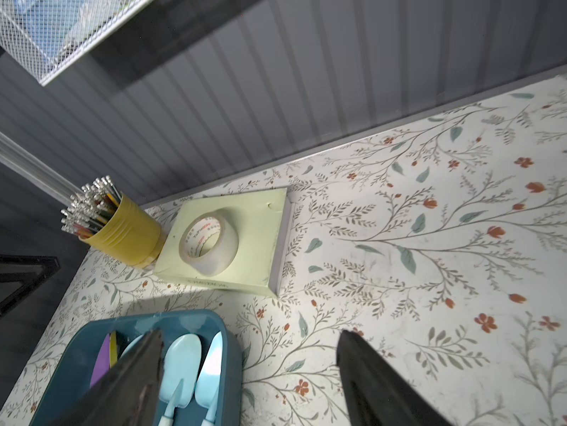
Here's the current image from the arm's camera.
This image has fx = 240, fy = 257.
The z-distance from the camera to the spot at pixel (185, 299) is 44.1 cm.
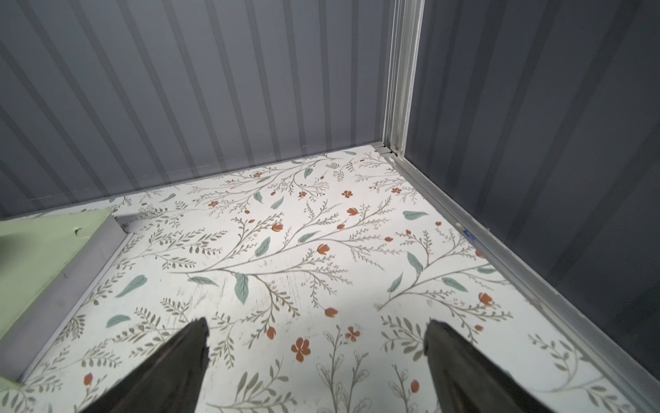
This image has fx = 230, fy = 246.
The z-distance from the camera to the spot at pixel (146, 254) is 29.3 cm.
